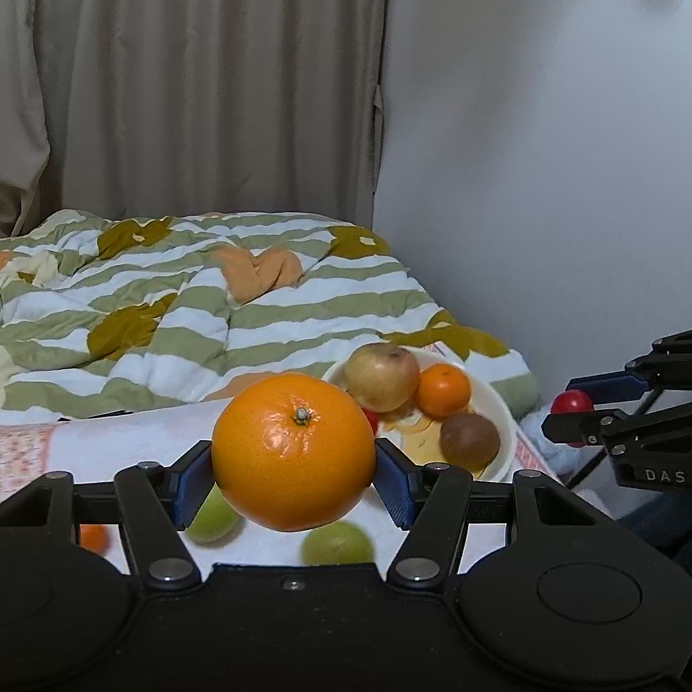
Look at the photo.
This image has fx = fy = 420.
With the red fruit at [570, 402] as reference, answer right or left: where is the smaller orange at [442, 394] in the image? left
For the red fruit at [570, 402] to end up at the large orange at [293, 452], does it shift right or left? left
Is the large orange at [293, 452] more than 3 cm wide? yes
relative to the camera, is the red fruit at [570, 402] farther or closer than the large orange at [293, 452]? farther
The large orange at [293, 452] stays put; to reach it, must the smaller orange at [442, 394] move farther from the camera or closer to it? closer
